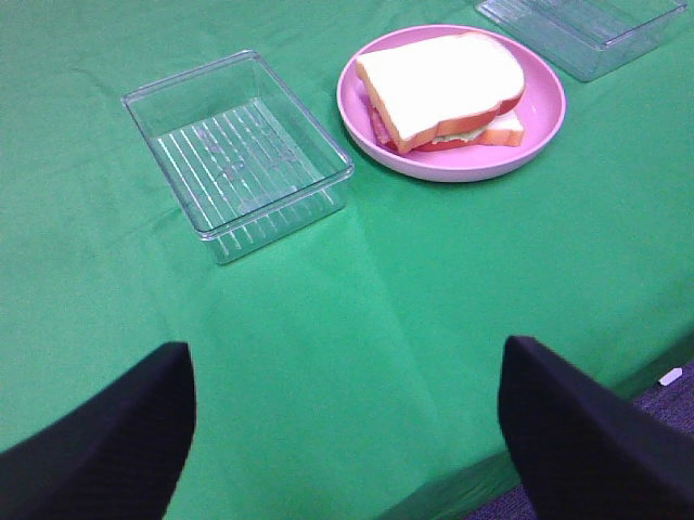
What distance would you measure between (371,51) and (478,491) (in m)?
0.411

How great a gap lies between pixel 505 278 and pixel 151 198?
0.307m

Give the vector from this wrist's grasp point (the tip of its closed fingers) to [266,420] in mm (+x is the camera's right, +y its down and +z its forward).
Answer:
(-52, 89, 231)

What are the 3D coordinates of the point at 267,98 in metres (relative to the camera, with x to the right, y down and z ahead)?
(-0.077, -0.137, 0.529)

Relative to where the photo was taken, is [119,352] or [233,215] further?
[233,215]

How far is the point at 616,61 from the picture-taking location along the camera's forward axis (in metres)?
0.554

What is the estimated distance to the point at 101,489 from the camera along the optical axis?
0.078 m

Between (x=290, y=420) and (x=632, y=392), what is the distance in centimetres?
25.6

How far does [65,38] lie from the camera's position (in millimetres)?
627

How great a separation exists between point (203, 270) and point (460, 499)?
0.248 metres

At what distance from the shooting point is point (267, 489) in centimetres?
32.7

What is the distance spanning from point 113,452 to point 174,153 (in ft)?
1.494

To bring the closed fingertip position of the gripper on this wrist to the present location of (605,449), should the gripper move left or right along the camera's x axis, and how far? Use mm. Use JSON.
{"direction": "right", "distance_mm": 38}

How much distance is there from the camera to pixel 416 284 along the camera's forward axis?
0.411 meters

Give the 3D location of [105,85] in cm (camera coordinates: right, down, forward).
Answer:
(-25.3, -16.0, 57.1)

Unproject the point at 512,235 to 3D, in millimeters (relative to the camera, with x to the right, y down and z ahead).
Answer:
(136, -1, 438)

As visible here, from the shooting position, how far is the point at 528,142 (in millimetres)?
489

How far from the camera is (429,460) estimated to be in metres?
0.335

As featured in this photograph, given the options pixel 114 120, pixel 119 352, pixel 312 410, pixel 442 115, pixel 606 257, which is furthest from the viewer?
pixel 114 120

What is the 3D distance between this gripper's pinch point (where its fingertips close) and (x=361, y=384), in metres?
0.254

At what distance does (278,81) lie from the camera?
493 mm

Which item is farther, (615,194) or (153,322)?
(615,194)

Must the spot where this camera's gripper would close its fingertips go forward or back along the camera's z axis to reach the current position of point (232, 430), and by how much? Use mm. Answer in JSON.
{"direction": "forward", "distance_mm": 227}

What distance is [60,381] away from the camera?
14.63 inches

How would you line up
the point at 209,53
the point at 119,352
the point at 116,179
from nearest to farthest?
the point at 119,352, the point at 116,179, the point at 209,53

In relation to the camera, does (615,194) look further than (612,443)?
Yes
